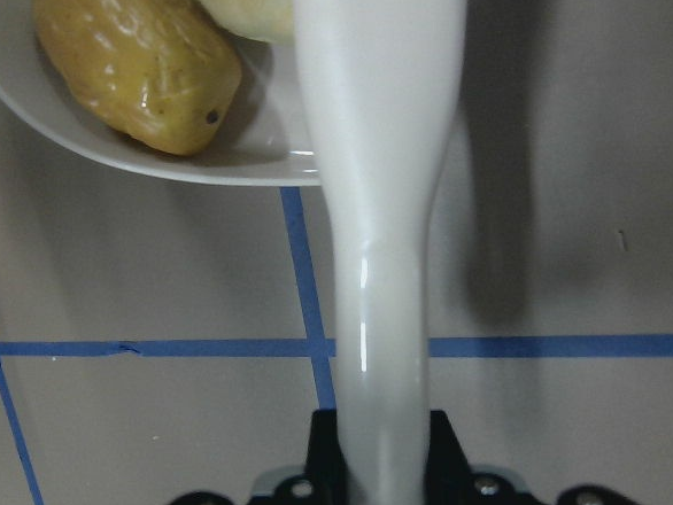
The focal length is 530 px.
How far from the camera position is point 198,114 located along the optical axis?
20.1cm

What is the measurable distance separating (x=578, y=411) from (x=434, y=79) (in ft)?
0.562

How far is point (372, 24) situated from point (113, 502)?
34.7cm

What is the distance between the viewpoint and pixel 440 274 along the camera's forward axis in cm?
23.2

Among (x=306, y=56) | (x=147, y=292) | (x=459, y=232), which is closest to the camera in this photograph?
(x=306, y=56)

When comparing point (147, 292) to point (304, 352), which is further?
point (147, 292)

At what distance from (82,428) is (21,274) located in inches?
4.07

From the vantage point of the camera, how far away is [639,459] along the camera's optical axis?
222 millimetres

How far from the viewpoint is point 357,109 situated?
0.119 m

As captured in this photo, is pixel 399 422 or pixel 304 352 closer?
pixel 399 422

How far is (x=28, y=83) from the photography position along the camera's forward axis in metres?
0.199

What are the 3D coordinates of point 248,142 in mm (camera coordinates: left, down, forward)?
(39, -49, 239)

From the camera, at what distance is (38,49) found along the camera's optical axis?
0.206 m

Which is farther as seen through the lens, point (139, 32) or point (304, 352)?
point (304, 352)

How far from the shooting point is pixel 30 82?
0.200 meters

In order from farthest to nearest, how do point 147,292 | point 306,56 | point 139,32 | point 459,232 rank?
point 147,292 → point 459,232 → point 139,32 → point 306,56

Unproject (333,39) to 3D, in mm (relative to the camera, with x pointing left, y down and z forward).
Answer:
(1, -47, 119)

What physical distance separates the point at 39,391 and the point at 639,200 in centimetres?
35.3

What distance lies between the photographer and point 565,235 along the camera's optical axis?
21.0 cm

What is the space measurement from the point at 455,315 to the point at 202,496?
0.150m

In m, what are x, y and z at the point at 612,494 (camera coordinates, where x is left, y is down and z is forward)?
(-0.055, 0.048, 0.105)

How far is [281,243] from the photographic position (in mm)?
255

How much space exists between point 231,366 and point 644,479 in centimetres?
19.9
